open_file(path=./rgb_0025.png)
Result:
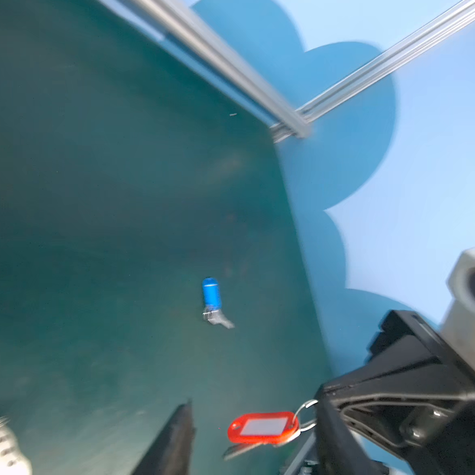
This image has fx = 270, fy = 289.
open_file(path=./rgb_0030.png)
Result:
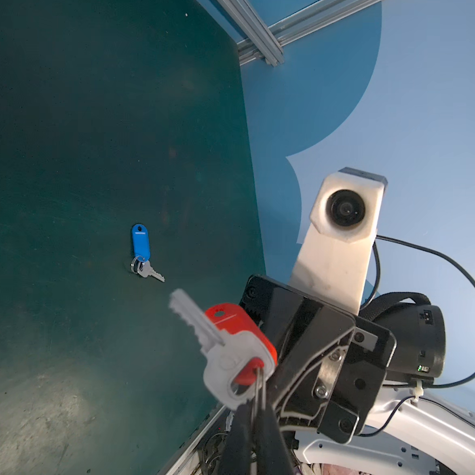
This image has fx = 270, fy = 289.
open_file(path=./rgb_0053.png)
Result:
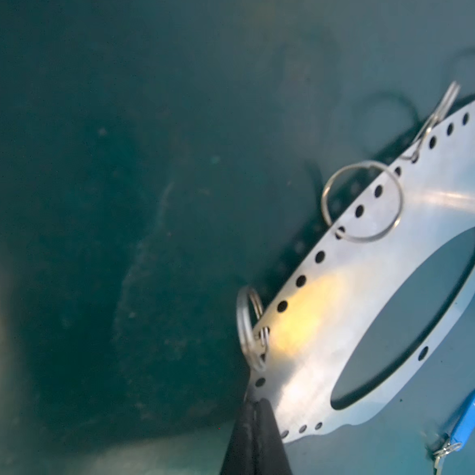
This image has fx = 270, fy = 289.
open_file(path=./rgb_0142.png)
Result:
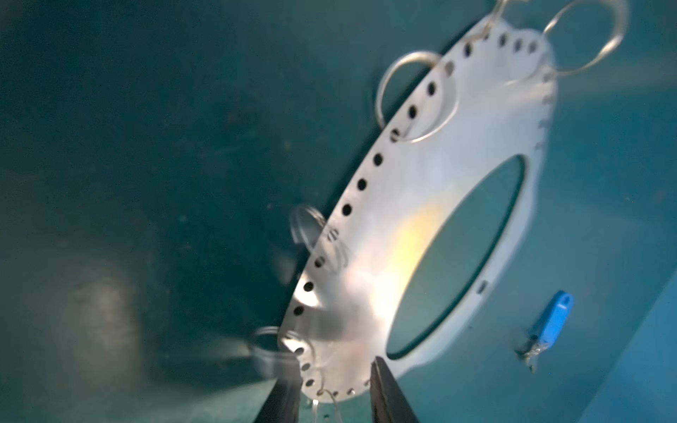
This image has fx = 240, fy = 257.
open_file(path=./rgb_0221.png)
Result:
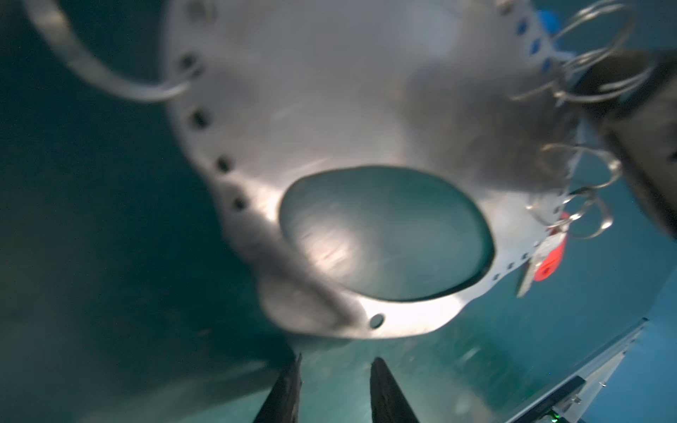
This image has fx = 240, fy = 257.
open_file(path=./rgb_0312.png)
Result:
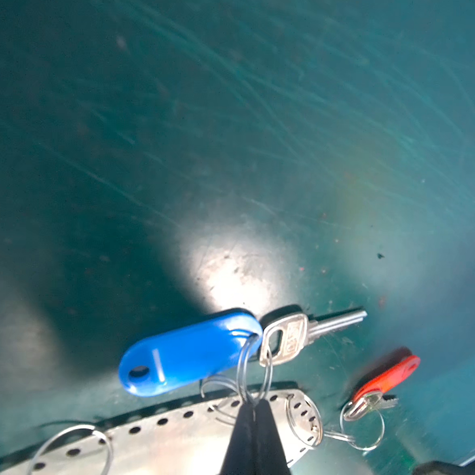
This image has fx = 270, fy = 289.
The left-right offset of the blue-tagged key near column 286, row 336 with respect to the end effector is 14mm right.
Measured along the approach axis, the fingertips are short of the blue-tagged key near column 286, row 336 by 23mm.
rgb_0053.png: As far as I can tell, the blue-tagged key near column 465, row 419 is 212mm from the camera.
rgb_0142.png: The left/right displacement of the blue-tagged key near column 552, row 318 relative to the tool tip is 187mm right.
